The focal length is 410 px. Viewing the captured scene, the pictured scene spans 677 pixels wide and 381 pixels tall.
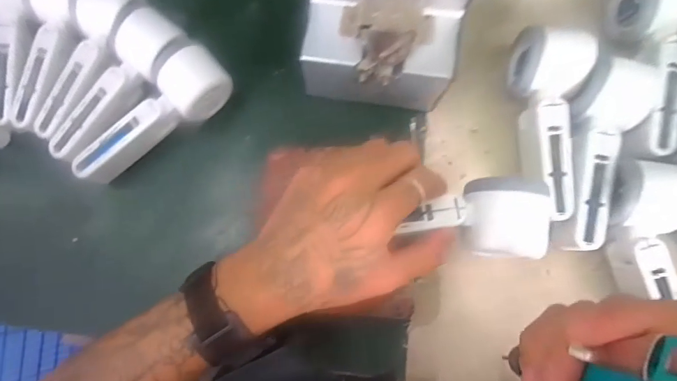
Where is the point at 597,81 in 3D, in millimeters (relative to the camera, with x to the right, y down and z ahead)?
(208, -87, 365)

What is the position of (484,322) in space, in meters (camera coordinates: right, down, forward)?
(0.130, 0.120, 0.379)

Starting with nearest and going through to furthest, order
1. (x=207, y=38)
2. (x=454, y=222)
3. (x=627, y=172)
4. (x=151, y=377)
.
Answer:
(x=151, y=377) → (x=454, y=222) → (x=627, y=172) → (x=207, y=38)

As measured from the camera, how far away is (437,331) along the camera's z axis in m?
0.373

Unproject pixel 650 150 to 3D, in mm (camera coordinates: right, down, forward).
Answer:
(253, -31, 368)

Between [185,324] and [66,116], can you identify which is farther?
[66,116]

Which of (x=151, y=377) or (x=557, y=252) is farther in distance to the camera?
(x=557, y=252)

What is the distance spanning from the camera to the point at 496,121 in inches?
16.11

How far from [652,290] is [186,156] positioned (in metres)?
0.420

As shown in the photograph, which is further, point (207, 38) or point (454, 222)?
point (207, 38)

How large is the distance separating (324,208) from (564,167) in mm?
227

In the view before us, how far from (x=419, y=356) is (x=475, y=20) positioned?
32.4 centimetres

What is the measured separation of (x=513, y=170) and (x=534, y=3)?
0.543 ft

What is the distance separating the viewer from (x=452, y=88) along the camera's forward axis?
419 mm

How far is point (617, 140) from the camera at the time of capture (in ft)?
1.192

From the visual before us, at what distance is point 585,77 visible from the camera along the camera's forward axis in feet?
1.208

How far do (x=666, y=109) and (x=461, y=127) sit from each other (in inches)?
6.17

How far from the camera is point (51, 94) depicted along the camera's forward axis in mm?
363

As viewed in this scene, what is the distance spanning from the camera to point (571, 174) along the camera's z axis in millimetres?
359

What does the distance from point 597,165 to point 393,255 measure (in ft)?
0.660

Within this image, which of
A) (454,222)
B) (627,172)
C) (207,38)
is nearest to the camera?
(454,222)

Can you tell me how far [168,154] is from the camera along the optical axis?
0.406m

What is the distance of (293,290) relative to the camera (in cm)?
24.9
